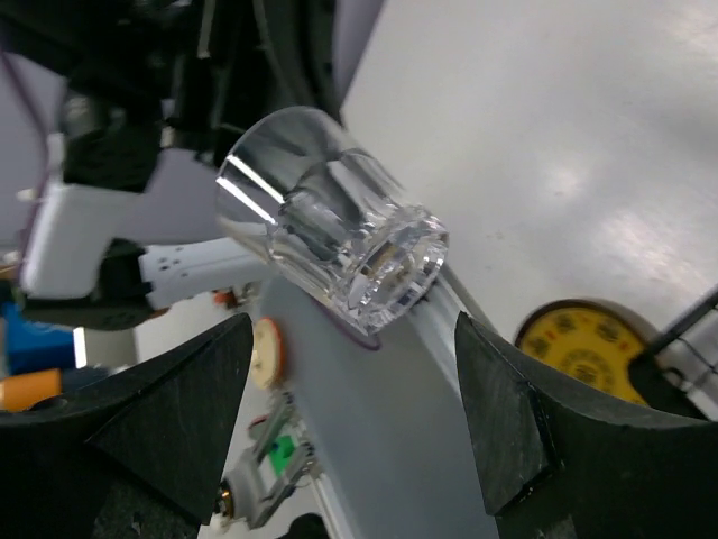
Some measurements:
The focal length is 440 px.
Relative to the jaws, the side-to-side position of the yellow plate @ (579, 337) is 21.3 cm to the right.
